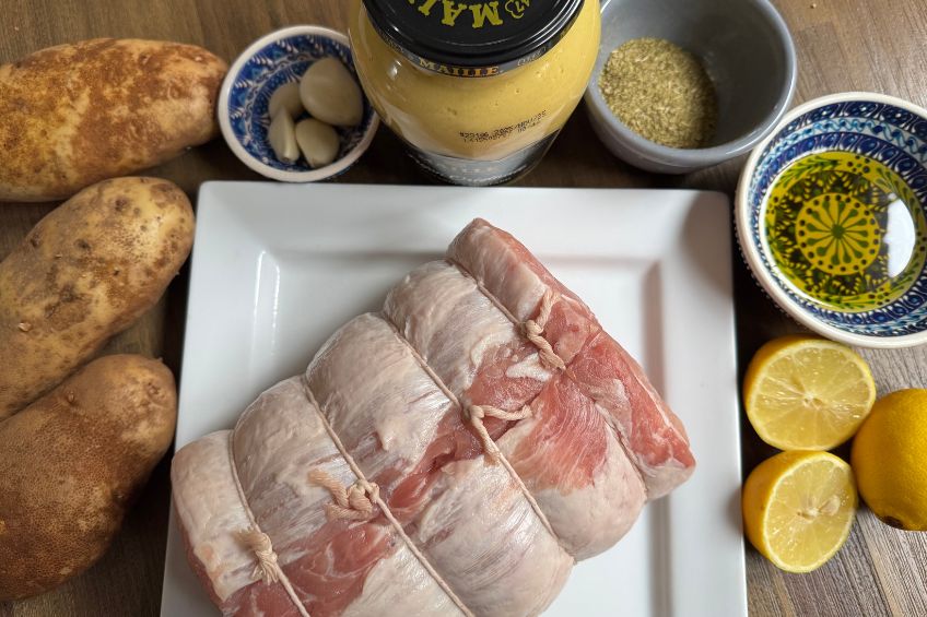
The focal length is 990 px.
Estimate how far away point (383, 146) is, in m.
0.478
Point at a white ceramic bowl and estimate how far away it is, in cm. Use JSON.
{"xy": [262, 84], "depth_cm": 46.6}
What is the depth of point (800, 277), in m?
0.457
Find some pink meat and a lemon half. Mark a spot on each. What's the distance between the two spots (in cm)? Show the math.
Pink meat: at (434, 455), depth ≈ 38.6 cm
Lemon half: at (807, 393), depth ≈ 43.8 cm
Offset in the image plane ≈ 16.5 cm
Depth offset = 43.8 − 38.6 = 5.2 cm
Total distance = √(offset in the image plane² + depth offset²) = √(16.5² + 5.2²) = 17.3 cm
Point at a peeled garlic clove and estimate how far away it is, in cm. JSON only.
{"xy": [331, 93], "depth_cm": 45.4}
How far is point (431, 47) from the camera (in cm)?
34.2
